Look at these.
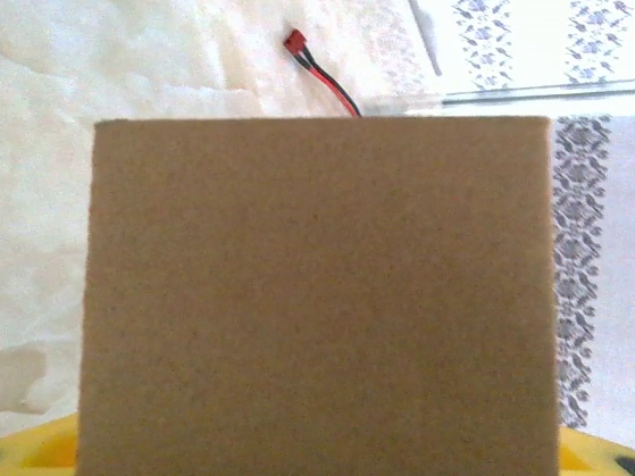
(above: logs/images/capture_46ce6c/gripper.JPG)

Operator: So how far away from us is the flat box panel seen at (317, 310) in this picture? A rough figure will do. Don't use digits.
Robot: Five centimetres.
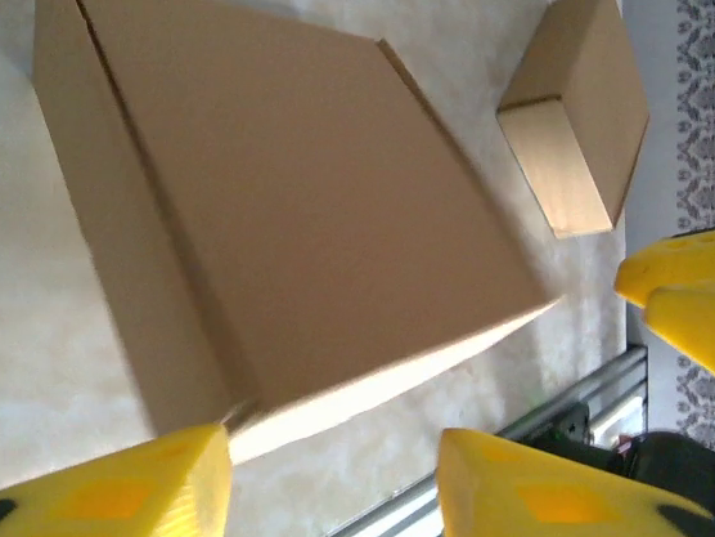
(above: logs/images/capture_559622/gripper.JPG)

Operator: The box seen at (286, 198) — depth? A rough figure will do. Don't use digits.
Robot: Fourteen centimetres.
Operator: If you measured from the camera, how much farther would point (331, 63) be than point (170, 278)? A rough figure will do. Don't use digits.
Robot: Eight centimetres.
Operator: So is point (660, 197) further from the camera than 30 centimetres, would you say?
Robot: Yep.
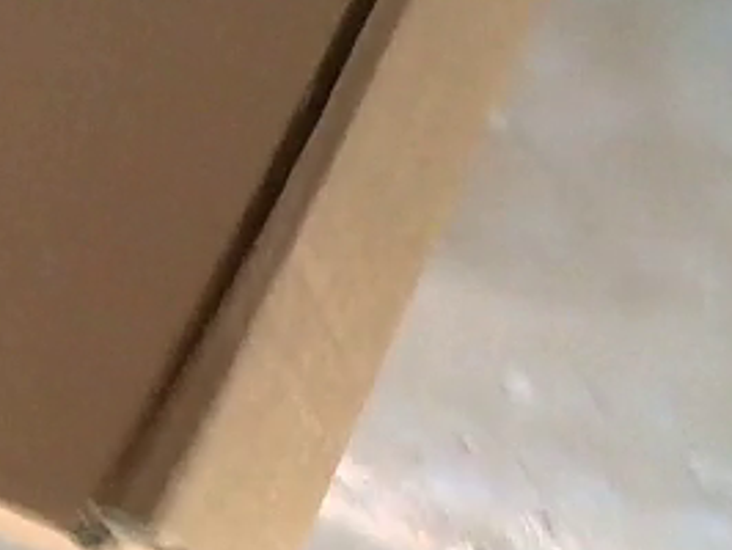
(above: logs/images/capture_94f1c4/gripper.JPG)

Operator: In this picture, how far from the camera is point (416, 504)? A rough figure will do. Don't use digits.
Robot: Twenty-four centimetres.
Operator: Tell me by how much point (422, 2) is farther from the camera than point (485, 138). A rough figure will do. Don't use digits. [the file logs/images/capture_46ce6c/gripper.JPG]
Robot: Fifty-three centimetres.
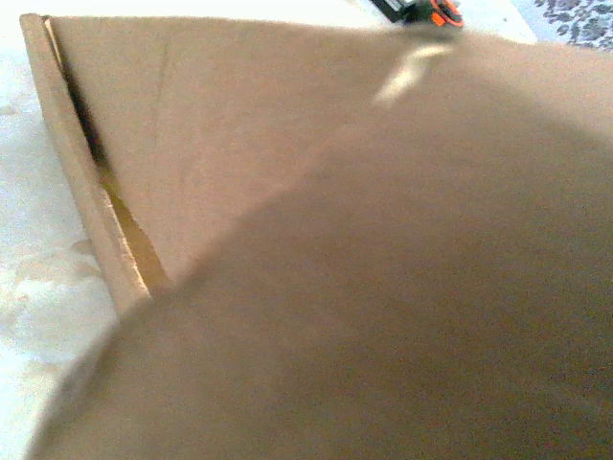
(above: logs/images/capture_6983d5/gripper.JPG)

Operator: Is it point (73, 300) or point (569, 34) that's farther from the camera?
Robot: Point (569, 34).
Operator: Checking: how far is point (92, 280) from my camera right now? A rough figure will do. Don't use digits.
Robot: Fourteen centimetres.
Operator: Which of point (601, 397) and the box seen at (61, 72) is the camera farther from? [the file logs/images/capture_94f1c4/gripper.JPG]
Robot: Point (601, 397).
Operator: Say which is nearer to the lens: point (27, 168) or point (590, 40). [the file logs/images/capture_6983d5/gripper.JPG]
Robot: Point (27, 168).
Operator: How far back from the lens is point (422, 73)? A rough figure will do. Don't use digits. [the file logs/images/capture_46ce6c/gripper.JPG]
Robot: Sixty-two centimetres.
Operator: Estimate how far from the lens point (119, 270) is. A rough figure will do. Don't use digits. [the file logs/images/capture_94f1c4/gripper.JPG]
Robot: Thirteen centimetres.
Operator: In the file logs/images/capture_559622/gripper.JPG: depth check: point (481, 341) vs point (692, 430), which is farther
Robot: Point (692, 430).
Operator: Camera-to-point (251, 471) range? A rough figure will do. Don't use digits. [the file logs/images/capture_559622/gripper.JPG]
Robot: Twenty-five centimetres.
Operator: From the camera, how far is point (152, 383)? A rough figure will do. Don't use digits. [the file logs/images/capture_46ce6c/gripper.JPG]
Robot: Five centimetres.
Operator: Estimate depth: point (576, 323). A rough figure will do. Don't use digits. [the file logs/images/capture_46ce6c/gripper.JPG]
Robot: Sixty-five centimetres.
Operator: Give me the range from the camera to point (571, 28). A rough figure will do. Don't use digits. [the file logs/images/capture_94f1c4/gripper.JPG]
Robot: Twenty-two centimetres.
